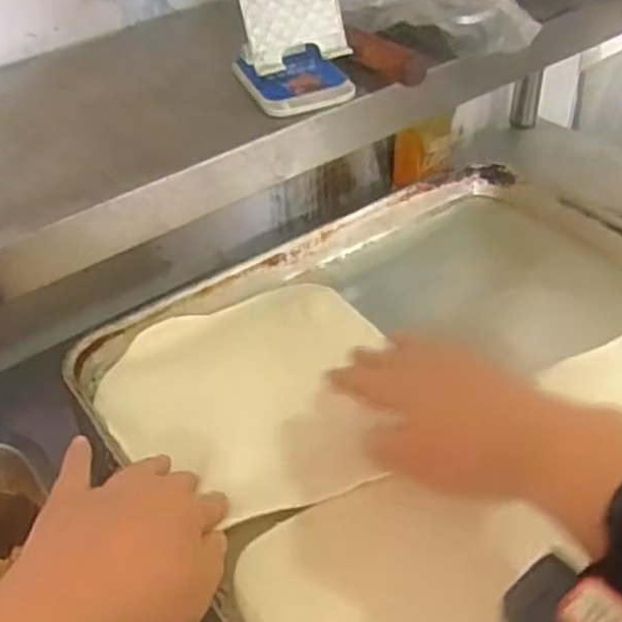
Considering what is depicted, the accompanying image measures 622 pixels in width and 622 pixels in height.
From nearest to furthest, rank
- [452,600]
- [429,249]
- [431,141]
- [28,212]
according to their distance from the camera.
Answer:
1. [452,600]
2. [28,212]
3. [429,249]
4. [431,141]

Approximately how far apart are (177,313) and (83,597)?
273mm

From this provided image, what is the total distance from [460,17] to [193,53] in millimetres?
230

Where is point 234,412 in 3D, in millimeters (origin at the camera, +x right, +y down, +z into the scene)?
(-48, 64, 483)

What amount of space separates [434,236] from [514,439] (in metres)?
0.312

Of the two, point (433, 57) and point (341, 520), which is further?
point (433, 57)

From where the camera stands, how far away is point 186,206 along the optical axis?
1.745ft

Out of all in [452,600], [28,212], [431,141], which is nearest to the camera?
[452,600]

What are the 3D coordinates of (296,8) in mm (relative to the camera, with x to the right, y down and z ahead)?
(-11, -218, 563)

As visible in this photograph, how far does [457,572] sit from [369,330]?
181 mm

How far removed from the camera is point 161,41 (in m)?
0.717

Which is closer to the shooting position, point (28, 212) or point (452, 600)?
point (452, 600)

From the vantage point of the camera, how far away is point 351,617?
0.382m

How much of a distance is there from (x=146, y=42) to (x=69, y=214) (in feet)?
0.981

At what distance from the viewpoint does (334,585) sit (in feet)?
1.293

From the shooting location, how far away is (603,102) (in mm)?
1331

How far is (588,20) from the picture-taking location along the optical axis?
2.302 feet

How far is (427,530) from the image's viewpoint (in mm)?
413

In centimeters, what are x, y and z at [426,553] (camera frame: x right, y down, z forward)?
(6.0, 12.6, 40.4)

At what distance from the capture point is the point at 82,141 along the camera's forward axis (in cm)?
56.4

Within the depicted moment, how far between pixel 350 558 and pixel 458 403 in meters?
0.107

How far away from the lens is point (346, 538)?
1.354ft

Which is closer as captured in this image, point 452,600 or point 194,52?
point 452,600
